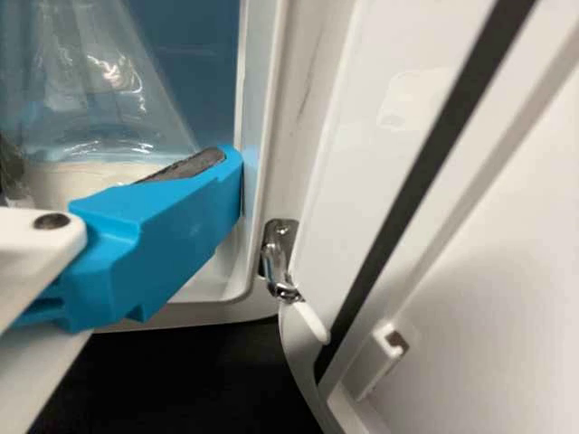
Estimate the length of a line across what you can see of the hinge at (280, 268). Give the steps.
True size ≈ 2.8 cm
Opposite edges: (277, 219), (282, 300)
Size in the image = √((282 − 277)² + (300 − 219)²) = 81 px
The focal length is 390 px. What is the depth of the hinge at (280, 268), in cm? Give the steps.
Depth = focal length × true size / size in the image = 390 × 2.8 / 81 = 13.5 cm
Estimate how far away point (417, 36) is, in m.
0.066
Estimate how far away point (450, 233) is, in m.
0.076
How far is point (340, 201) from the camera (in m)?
0.099
